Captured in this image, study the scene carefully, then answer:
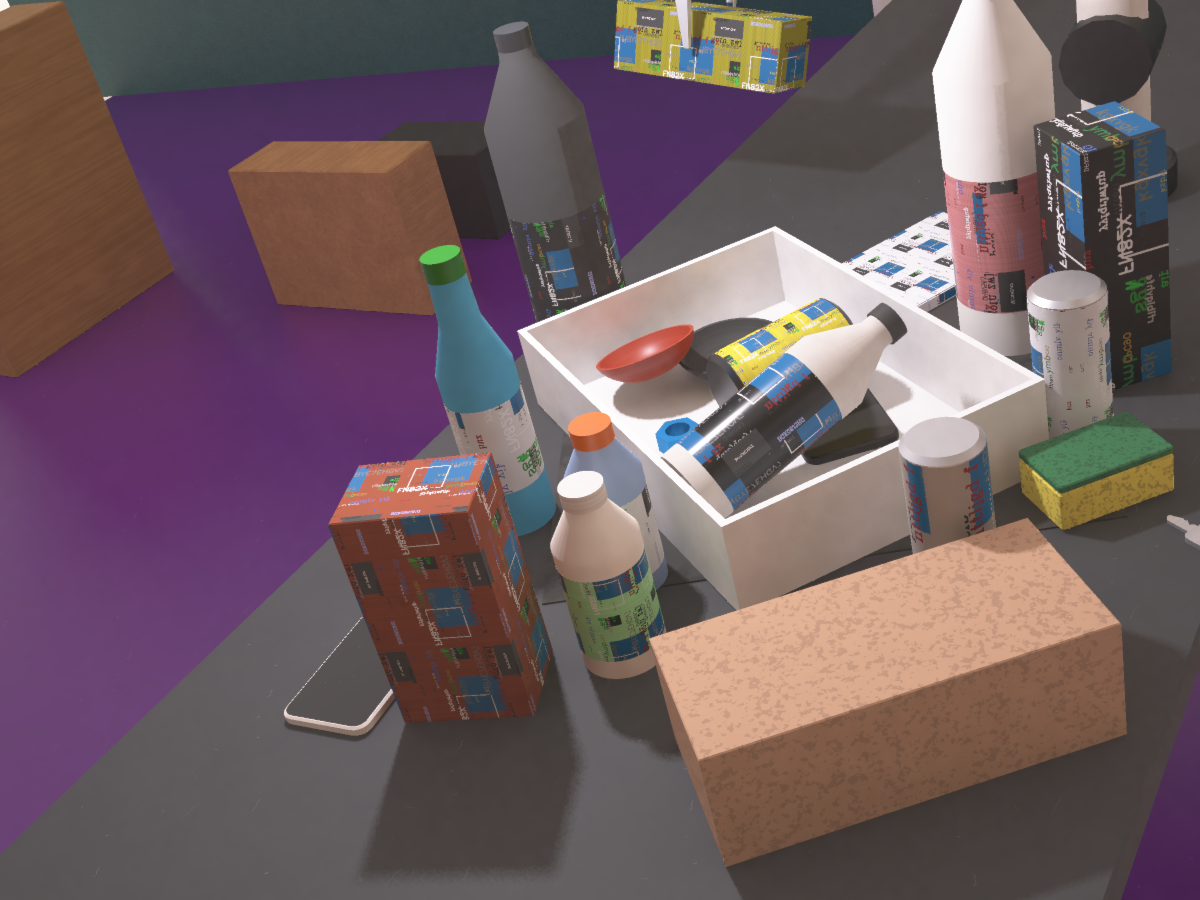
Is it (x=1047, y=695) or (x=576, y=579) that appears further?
(x=576, y=579)

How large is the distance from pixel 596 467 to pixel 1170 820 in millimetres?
1177

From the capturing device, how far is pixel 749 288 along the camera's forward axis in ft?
4.466

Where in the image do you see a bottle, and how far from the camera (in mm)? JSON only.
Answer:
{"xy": [783, 411], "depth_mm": 1071}

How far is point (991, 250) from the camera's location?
3.845 feet

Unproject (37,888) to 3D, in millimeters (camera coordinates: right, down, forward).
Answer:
(-358, 279, 944)

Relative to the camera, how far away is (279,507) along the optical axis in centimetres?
296.1

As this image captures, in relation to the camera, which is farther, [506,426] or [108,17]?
[108,17]

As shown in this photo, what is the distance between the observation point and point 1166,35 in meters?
1.741

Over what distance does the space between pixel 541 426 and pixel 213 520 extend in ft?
6.026

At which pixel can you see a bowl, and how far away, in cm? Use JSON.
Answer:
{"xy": [644, 350], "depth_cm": 130.7}

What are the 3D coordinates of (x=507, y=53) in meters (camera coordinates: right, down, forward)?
(-0.076, -0.327, 1.224)

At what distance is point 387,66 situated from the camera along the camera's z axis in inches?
212.39

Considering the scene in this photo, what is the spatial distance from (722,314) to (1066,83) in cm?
37.5

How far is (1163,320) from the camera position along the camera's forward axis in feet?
3.676

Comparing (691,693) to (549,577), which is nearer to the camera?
(691,693)

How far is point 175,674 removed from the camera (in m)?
2.562

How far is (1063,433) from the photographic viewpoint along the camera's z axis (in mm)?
1060

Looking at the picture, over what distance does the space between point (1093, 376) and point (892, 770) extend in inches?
14.13
